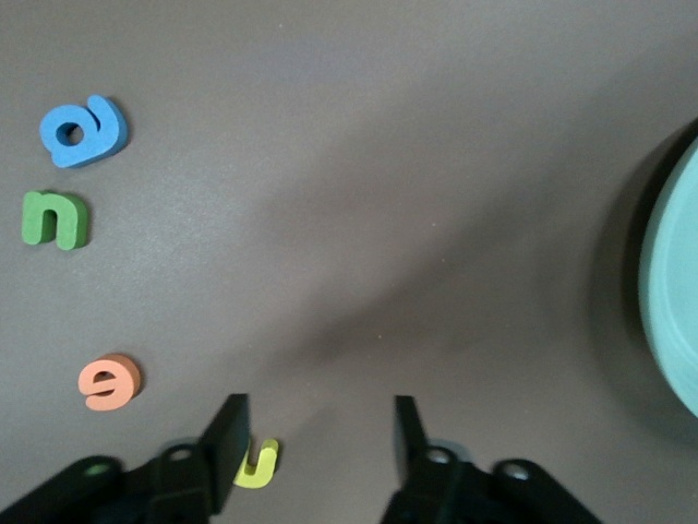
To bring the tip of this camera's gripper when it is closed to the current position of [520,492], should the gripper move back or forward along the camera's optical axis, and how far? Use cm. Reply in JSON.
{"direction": "back", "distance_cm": 6.6}

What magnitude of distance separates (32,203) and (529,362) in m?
0.25

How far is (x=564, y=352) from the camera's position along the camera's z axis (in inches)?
8.76

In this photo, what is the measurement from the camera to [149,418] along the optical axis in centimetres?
21.2

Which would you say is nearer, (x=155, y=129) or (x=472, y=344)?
(x=155, y=129)

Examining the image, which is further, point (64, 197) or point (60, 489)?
point (64, 197)

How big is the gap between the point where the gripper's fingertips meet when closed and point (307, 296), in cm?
6.3

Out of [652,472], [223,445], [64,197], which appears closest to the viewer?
[223,445]

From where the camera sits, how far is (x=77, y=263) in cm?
19.8

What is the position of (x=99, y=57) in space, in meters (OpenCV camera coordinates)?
(-0.112, -0.091, 0.185)

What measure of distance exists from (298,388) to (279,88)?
145 millimetres

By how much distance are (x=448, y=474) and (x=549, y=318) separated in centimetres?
13.9

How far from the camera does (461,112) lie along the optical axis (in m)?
0.20

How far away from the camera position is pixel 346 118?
7.75 inches

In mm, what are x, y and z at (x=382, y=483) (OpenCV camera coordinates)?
(17, 119, 228)

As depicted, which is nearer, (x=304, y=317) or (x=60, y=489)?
(x=60, y=489)

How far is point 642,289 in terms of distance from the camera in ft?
0.64

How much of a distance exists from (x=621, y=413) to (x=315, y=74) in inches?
9.42

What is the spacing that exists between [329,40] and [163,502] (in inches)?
7.31

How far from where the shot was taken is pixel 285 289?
20.7 cm

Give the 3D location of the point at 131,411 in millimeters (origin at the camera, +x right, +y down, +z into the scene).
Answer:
(-111, 74, 211)

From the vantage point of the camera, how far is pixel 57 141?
18.0cm

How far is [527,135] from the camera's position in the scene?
0.20 meters

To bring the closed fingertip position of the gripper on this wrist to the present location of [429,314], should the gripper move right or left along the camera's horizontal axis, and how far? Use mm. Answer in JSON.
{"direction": "right", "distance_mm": 50}

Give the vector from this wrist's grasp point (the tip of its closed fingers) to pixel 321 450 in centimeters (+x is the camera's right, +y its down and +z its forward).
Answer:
(-0.5, 3.9, 5.8)

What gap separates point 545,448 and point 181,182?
0.23m

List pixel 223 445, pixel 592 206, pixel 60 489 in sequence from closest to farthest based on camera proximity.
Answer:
pixel 60 489 → pixel 223 445 → pixel 592 206
